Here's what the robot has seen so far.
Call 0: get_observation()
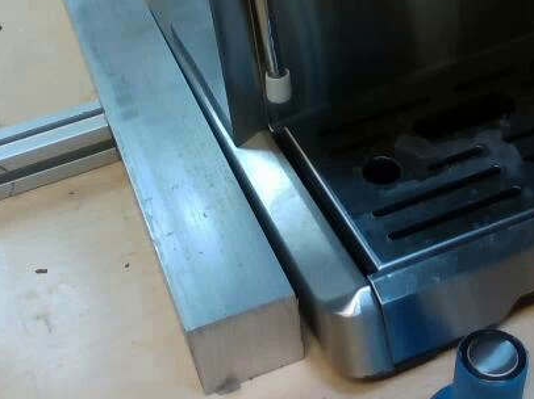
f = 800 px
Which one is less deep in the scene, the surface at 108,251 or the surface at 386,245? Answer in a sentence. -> The nearer one is the surface at 386,245.
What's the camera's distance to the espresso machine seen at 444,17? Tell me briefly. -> Around 0.415 meters.
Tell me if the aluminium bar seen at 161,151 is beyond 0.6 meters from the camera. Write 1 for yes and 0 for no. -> 0
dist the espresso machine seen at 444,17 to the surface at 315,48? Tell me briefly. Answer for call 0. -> roughly 0.072 meters
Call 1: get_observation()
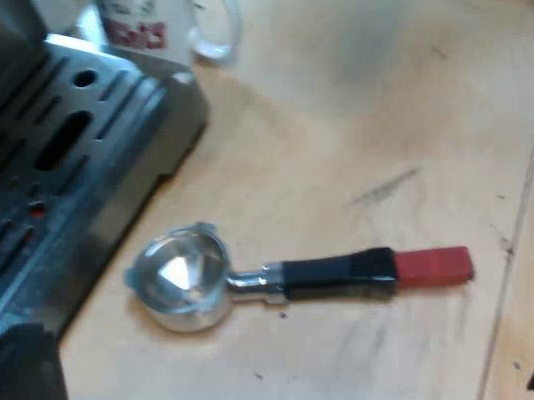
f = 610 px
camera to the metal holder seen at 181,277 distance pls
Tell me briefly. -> About 0.389 meters from the camera.
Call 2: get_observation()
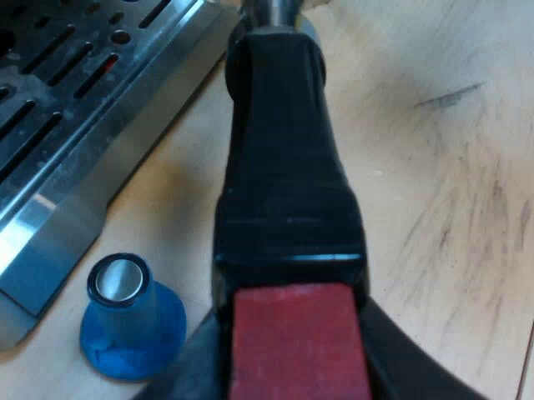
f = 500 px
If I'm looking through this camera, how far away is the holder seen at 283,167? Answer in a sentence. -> It's roughly 0.094 meters from the lens.
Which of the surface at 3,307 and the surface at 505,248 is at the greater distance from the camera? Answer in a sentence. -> The more distant is the surface at 505,248.
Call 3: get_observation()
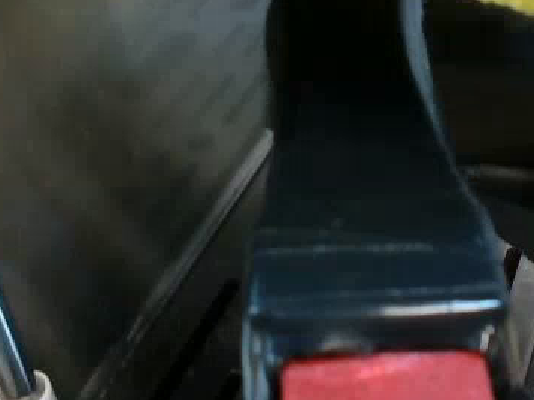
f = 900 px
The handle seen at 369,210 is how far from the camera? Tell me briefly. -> Maybe 0.090 meters.
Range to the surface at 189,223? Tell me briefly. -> Somewhere near 0.286 meters.
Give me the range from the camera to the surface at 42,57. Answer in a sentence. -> Its depth is about 0.190 meters.
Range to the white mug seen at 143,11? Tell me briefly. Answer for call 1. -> Somewhere near 0.474 meters.
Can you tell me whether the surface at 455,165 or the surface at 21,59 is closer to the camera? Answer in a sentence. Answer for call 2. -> That would be the surface at 21,59.
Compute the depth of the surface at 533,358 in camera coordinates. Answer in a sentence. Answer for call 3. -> I'd estimate 0.259 meters.
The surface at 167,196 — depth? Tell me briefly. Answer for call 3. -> 0.266 meters from the camera.
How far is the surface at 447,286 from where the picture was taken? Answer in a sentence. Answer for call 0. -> It's roughly 0.342 meters from the lens.
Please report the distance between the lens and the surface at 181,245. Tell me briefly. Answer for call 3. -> About 0.282 meters from the camera.
